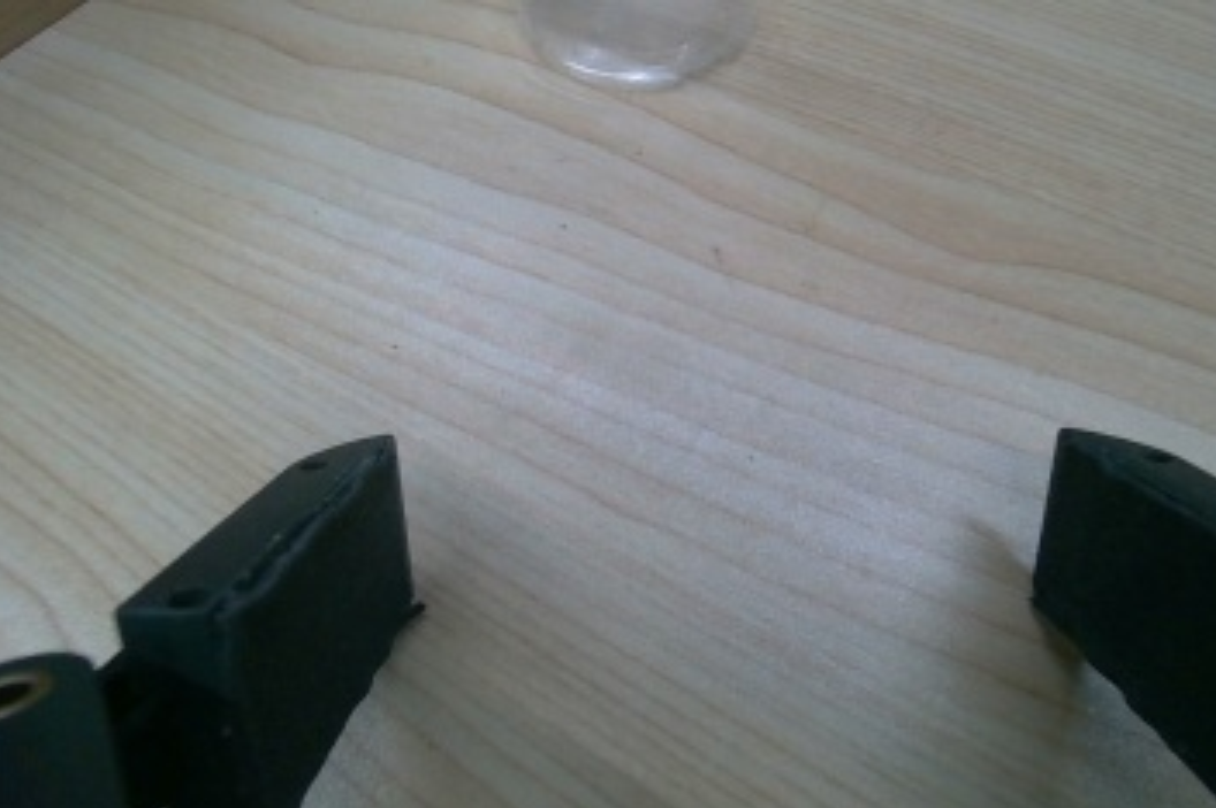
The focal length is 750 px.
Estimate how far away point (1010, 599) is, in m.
0.099
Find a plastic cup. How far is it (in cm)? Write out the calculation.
Pixel: (630, 43)
Endpoints: (533, 44), (744, 44)
Size in pixels = 744 - 533 = 211 px
Real size ≈ 4.2 cm
Depth = focal length × real size / size in pixels = 750 × 4.2 / 211 = 14.9 cm
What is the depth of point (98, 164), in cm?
13.7
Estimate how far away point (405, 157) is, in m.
0.138
